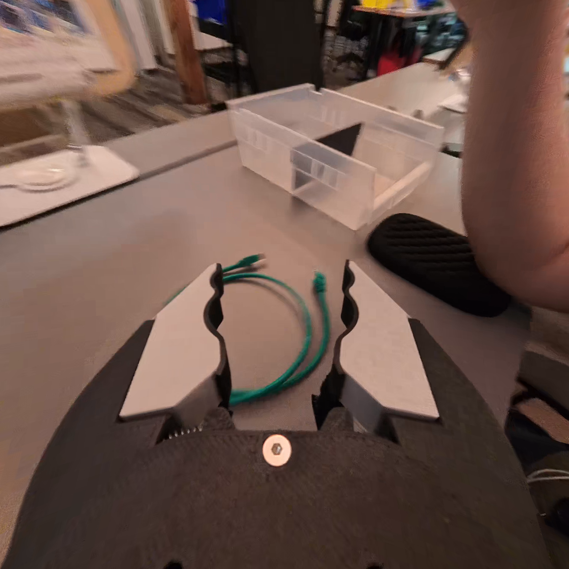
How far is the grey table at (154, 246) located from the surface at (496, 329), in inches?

Roughly 17.3 inches.

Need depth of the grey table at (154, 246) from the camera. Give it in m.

Roughly 0.324 meters.

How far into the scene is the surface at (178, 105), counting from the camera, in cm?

Somewhere near 258.5 centimeters.

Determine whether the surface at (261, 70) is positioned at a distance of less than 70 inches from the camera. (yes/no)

yes

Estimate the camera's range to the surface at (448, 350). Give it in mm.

Depth: 257 millimeters.

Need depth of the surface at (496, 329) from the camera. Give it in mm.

Maybe 278 millimeters.

